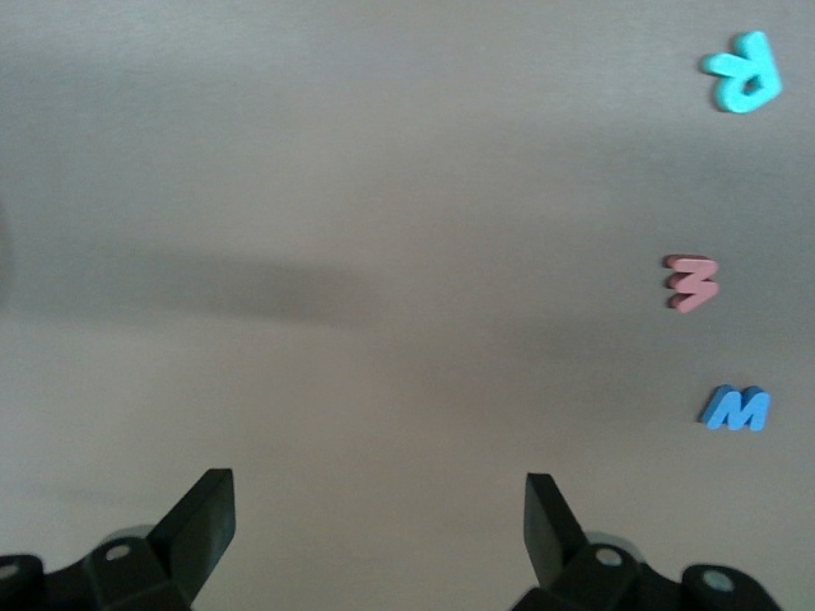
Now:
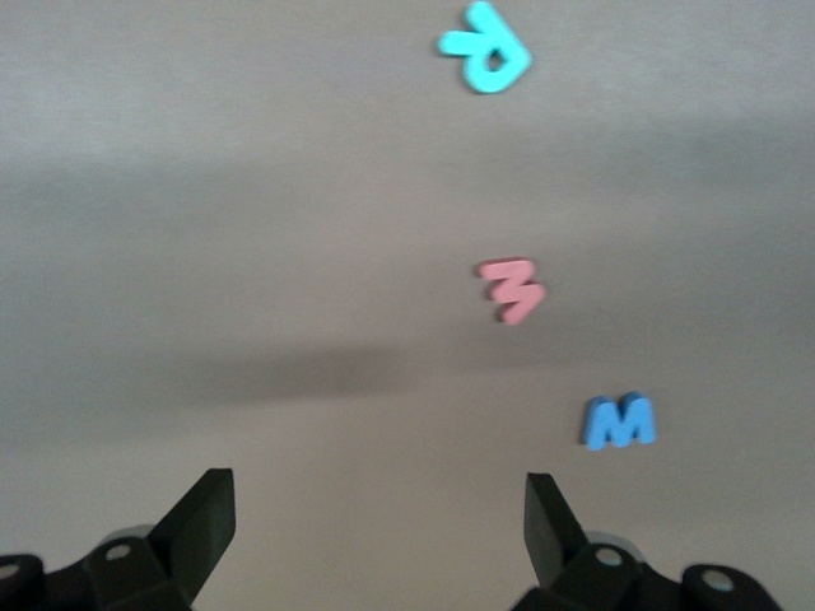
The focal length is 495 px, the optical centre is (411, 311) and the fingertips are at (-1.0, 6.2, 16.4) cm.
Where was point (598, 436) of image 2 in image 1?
[716, 417]
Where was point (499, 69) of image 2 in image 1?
[751, 93]
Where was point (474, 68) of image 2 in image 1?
[730, 88]
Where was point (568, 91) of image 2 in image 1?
[796, 122]
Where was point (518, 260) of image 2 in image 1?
[707, 259]
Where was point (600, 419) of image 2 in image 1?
[723, 404]
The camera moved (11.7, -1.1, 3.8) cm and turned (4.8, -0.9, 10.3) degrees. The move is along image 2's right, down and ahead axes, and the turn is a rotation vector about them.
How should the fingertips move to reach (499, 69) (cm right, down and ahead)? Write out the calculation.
Match in image 1: (751, 93)
Lens distortion: small
With the camera's turn undone = (751, 93) rotated by (-4.8, 0.9, -10.3) degrees = (710, 83)
Shift in x = 710 - 499 = 211 px
Pixels from centre = 710 - 411 = 299 px
Depth = (focal length * move right - pixels from centre * move ahead) / shift = (495 * 11.7 - 299 * 3.8) / 211 = (5791.5 - 1136.2) / 211 = 4655.3 / 211 = 22.1 cm
Right of the camera = (x - centre x) * depth / focal length = (499 - 411) * 22.1 / 495 = 3.9 cm
Down from the camera = (y - centre y) * depth / focal length = (69 - 311) * 22.1 / 495 = -10.8 cm
From the fingertips = (right, down, depth) - fingertips = (3.9, -10.8, 22.1) - (-1.0, 6.2, 16.4) = (4.9, -17.0, 5.7) cm
If I closed now, would that point be between the fingertips? no
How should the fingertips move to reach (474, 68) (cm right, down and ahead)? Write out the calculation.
Match in image 1: (730, 88)
Lens distortion: small
With the camera's turn undone = (730, 88) rotated by (-4.8, 0.9, -10.3) degrees = (688, 82)
Shift in x = 688 - 474 = 214 px
Pixels from centre = 688 - 411 = 277 px
Depth = (focal length * move right - pixels from centre * move ahead) / shift = (495 * 11.7 - 277 * 3.8) / 214 = (5791.5 - 1052.6) / 214 = 4738.9 / 214 = 22.1 cm
Right of the camera = (x - centre x) * depth / focal length = (474 - 411) * 22.1 / 495 = 2.8 cm
Down from the camera = (y - centre y) * depth / focal length = (68 - 311) * 22.1 / 495 = -10.8 cm
From the fingertips = (right, down, depth) - fingertips = (2.8, -10.8, 22.1) - (-1.0, 6.2, 16.4) = (3.8, -17.0, 5.7) cm
If I closed now, would that point be between the fingertips? no
